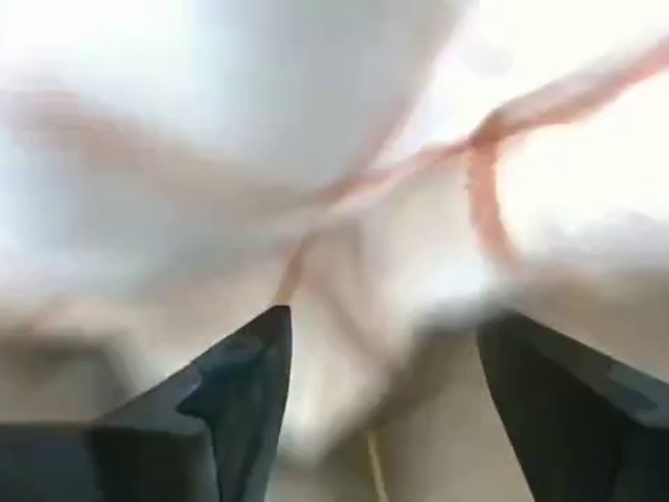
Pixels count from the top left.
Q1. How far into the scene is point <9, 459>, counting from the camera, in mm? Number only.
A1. 34

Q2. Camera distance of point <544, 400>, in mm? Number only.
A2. 77

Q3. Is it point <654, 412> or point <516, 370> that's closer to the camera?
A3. point <654, 412>

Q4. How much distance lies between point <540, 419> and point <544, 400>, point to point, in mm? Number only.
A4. 4

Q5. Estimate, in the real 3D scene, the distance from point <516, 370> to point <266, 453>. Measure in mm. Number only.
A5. 50

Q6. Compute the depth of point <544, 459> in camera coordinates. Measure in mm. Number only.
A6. 77

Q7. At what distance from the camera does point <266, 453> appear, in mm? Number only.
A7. 84

